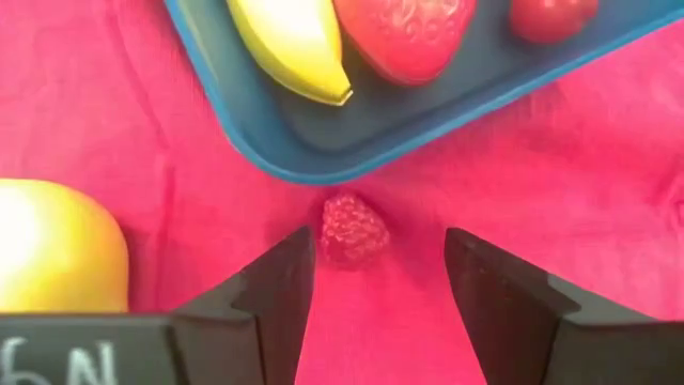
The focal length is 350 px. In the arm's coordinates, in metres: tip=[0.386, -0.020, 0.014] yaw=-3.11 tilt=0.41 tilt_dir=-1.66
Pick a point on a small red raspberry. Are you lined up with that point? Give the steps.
Small red raspberry: pixel (353, 227)
Going straight down, the gripper lands at: (365, 243)
Error right in the image ~ -0.005 m
Error up in the image ~ 0.005 m
Image right, in the arm's axes = (cos(yaw), sin(yaw)) = (cos(-3.11), sin(-3.11)) = (-1.000, -0.032)
Image up, in the arm's axes = (-sin(yaw), cos(yaw)) = (0.032, -1.000)
Move = error right * image right + error up * image up = -0.005 * (-1.000, -0.032) + 0.005 * (0.032, -1.000) = (0.005, -0.005) m
Goal = tip + move = (0.386, -0.020) + (0.005, -0.005) = (0.391, -0.025) m
Distance to move = sqrt(0.005**2 + (-0.005)**2) = 0.007 m
Lined up (within 0.02 m)? 0.007 < 0.02, so yes
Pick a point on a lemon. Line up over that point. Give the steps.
Lemon: pixel (53, 257)
Going straight down, the gripper lands at: (365, 243)
Error right in the image ~ -0.091 m
Error up in the image ~ -0.001 m
Image right, in the arm's axes = (cos(yaw), sin(yaw)) = (cos(-3.11), sin(-3.11)) = (-1.000, -0.032)
Image up, in the arm's axes = (-sin(yaw), cos(yaw)) = (0.032, -1.000)
Move = error right * image right + error up * image up = -0.091 * (-1.000, -0.032) + (-0.001) * (0.032, -1.000) = (0.091, 0.004) m
Goal = tip + move = (0.386, -0.020) + (0.091, 0.004) = (0.477, -0.016) m
Distance to move = sqrt(0.091**2 + 0.004**2) = 0.091 m
Lined up before the move (within 0.02 m)? 0.091 >= 0.02, so no
